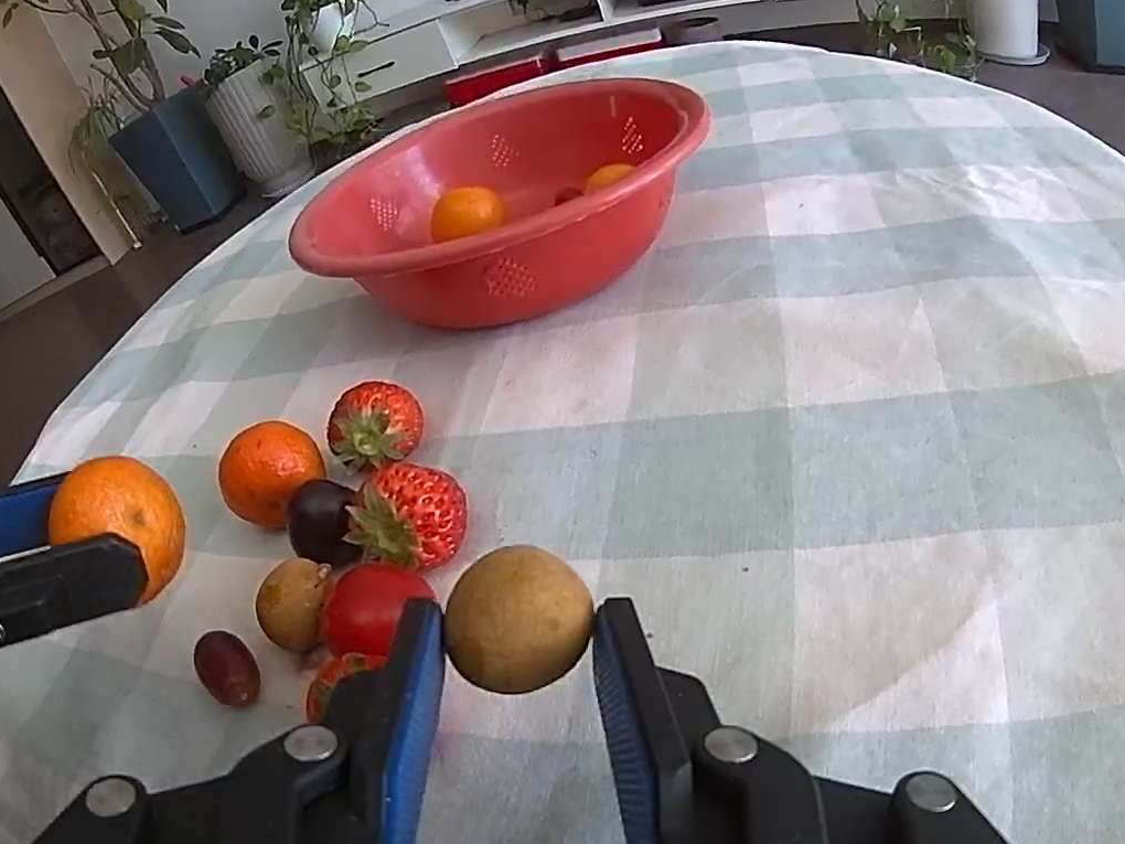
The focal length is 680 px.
Question: Put a dot at the midpoint of the round brown fruit located at <515, 609> and the tangerine located at <105, 495>: is the round brown fruit located at <515, 609> to the dot's left or right?
Answer: right

Question: Swiping on a touchscreen showing this image from the round brown fruit located at <515, 609> straight over to the tangerine located at <105, 495>, would the swipe go left or right?
Answer: left

